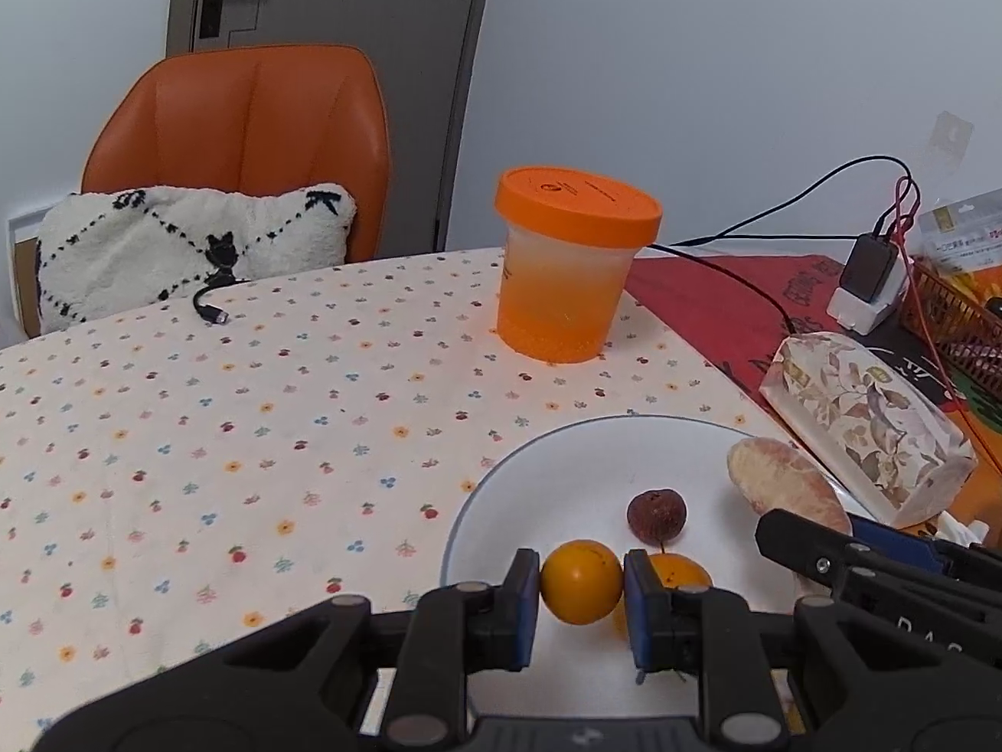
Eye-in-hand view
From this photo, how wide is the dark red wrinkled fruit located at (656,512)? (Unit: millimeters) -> My estimate is 26 millimeters.
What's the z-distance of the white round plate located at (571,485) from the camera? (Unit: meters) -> 0.243 meters from the camera.
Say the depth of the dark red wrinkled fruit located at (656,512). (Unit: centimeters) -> About 24.1 centimeters from the camera.
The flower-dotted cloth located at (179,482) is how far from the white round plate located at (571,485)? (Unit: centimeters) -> Best guess: 18.8 centimeters.
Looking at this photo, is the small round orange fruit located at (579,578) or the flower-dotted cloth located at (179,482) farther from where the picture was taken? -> The flower-dotted cloth, by depth.
